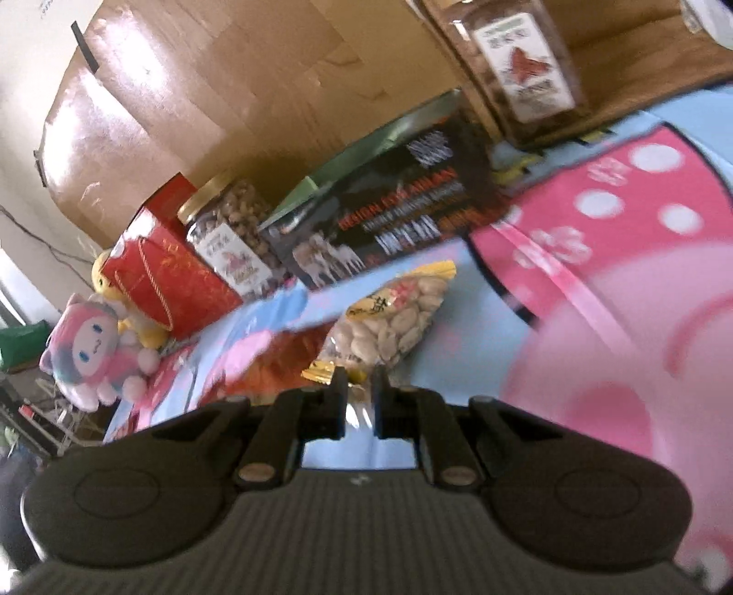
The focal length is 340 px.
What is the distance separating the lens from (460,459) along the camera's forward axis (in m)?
0.061

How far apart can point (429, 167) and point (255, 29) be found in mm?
317

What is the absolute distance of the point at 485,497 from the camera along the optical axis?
1.97 inches

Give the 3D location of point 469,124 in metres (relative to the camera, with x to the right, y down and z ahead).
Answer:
(0.073, -0.111, 0.195)

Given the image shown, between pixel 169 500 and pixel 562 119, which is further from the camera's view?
pixel 562 119

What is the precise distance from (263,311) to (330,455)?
0.777ft

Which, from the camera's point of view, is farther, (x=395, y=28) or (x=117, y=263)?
(x=117, y=263)

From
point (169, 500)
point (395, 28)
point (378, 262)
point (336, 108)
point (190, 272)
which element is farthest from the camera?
point (190, 272)

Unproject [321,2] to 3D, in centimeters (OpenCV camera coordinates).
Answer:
(-4.3, -33.9, 28.6)

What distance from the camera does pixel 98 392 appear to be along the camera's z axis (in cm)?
41.7

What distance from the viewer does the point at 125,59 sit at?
330 mm

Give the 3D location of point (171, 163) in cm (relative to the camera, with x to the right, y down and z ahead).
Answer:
(-30.1, -21.0, 45.9)

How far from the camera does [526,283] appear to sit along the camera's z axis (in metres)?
0.167

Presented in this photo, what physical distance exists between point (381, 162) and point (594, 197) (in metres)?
0.143

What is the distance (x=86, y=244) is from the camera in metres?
0.602

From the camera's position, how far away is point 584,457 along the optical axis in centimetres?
5.2

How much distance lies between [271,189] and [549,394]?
1.494ft

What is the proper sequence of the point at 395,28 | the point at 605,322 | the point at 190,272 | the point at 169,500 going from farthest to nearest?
the point at 190,272 → the point at 395,28 → the point at 605,322 → the point at 169,500

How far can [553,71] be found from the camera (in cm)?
20.9

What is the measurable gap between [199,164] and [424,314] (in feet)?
1.488

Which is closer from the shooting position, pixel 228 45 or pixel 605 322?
pixel 605 322

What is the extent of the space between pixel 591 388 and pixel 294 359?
0.575 feet

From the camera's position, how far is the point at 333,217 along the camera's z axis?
257 mm
